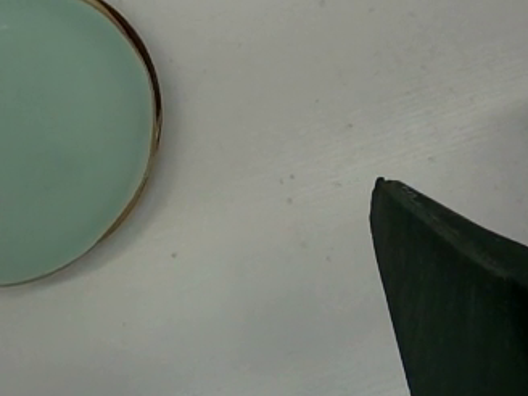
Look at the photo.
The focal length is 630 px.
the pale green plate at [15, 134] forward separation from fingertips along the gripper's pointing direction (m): 0.18
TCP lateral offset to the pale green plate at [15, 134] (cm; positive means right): -12
